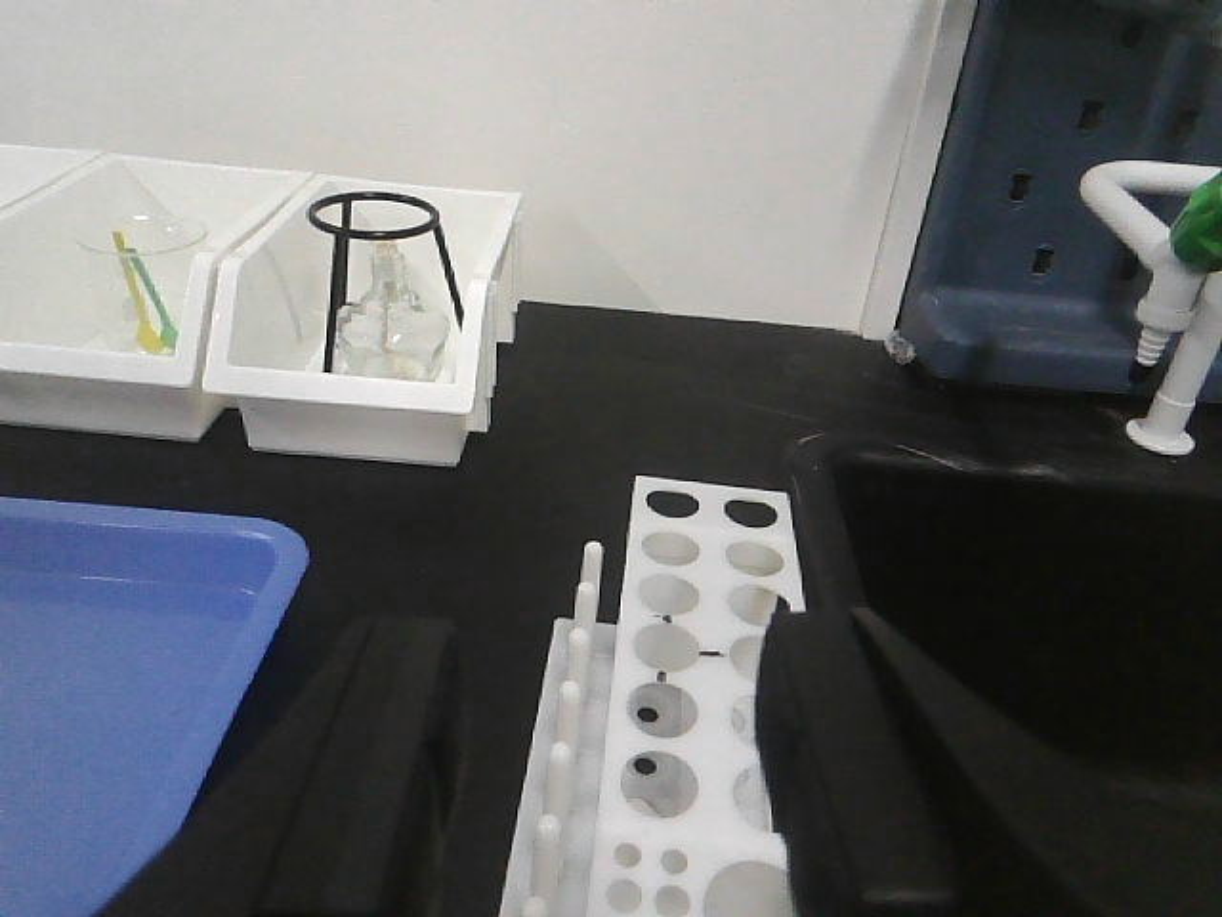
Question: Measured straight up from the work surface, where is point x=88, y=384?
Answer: 1.6 inches.

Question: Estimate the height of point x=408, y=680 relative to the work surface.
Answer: 10.2 inches.

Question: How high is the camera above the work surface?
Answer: 13.0 inches.

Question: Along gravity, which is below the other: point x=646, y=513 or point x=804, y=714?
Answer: Point x=646, y=513.

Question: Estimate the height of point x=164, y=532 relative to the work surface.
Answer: 1.2 inches.

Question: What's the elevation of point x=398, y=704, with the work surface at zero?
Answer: 10.2 inches.

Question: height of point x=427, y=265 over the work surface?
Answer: 3.6 inches.

